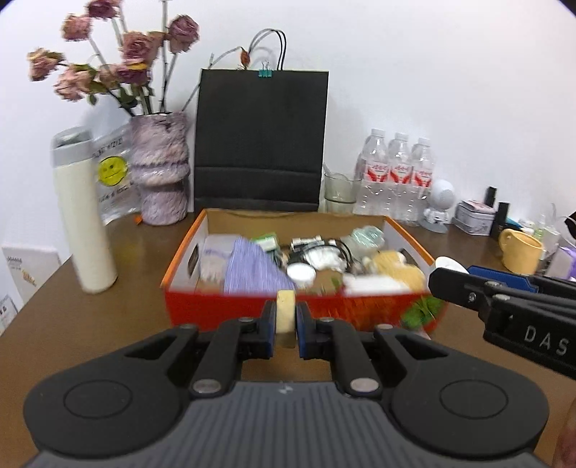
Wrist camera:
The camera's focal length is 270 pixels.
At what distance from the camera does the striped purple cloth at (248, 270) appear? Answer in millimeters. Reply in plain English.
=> It's 332mm away.
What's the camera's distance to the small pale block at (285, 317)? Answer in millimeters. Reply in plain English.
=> It's 127mm away.
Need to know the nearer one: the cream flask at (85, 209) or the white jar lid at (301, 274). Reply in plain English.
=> Closer: the cream flask
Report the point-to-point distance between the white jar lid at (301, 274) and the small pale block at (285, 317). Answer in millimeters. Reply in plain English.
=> Roughly 252mm.
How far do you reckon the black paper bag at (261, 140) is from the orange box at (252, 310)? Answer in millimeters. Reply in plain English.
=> Just about 341mm.
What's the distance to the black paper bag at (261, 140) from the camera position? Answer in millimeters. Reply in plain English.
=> 476mm.
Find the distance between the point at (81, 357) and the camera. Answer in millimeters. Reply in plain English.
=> Roughly 213mm from the viewpoint.
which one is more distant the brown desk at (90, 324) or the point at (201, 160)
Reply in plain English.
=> The point at (201, 160) is the farther one.
